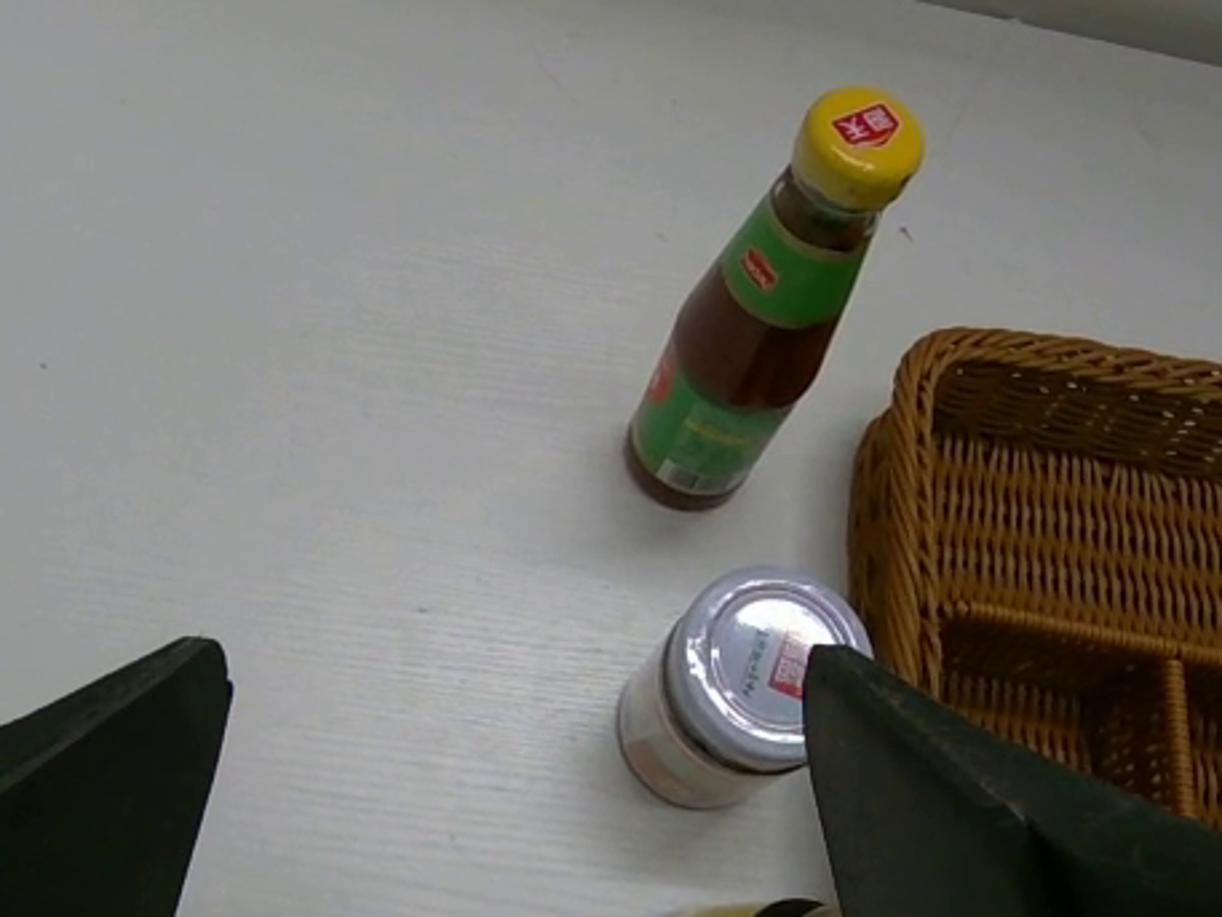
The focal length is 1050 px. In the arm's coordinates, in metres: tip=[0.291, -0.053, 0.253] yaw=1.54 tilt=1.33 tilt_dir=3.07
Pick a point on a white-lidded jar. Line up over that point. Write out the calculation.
White-lidded jar: at (712, 709)
Where the gripper would land: (414, 886)
Offset right in the image ≈ 0.079 m
Offset up in the image ≈ 0.040 m
Image right, in the arm's axes = (cos(yaw), sin(yaw)) = (cos(1.54), sin(1.54)) = (0.031, 1.000)
Image up, in the arm's axes = (-sin(yaw), cos(yaw)) = (-1.000, 0.031)
Move = offset right × image right + offset up × image up = 0.079 × (0.031, 1.000) + 0.040 × (-1.000, 0.031) = (-0.038, 0.080) m
Target = tip + move = (0.291, -0.053) + (-0.038, 0.080) = (0.253, 0.027) m
Distance to move = √((-0.038)² + 0.080²) = 0.089 m
Lined up already (within 0.02 m)? 0.089 ≥ 0.02, so no
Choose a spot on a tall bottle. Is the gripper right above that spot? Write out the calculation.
Tall bottle: at (760, 316)
Where the gripper would land: (414, 886)
Offset right in the image ≈ 0.089 m
Offset up in the image ≈ 0.156 m
Image right, in the arm's axes = (cos(yaw), sin(yaw)) = (cos(1.54), sin(1.54)) = (0.031, 1.000)
Image up, in the arm's axes = (-sin(yaw), cos(yaw)) = (-1.000, 0.031)
Move = offset right × image right + offset up × image up = 0.089 × (0.031, 1.000) + 0.156 × (-1.000, 0.031) = (-0.153, 0.094) m
Target = tip + move = (0.291, -0.053) + (-0.153, 0.094) = (0.138, 0.041) m
Distance to move = √((-0.153)² + 0.094²) = 0.180 m
Lined up (within 0.02 m)? 0.180 ≥ 0.02, so no
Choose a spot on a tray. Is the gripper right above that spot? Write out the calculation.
Tray: at (1145, 562)
Where the gripper would land: (414, 886)
Offset right in the image ≈ 0.305 m
Offset up in the image ≈ 0.140 m
Image right, in the arm's axes = (cos(yaw), sin(yaw)) = (cos(1.54), sin(1.54)) = (0.031, 1.000)
Image up, in the arm's axes = (-sin(yaw), cos(yaw)) = (-1.000, 0.031)
Move = offset right × image right + offset up × image up = 0.305 × (0.031, 1.000) + 0.140 × (-1.000, 0.031) = (-0.131, 0.309) m
Target = tip + move = (0.291, -0.053) + (-0.131, 0.309) = (0.160, 0.256) m
Distance to move = √((-0.131)² + 0.309²) = 0.336 m
Lined up (within 0.02 m)? 0.336 ≥ 0.02, so no
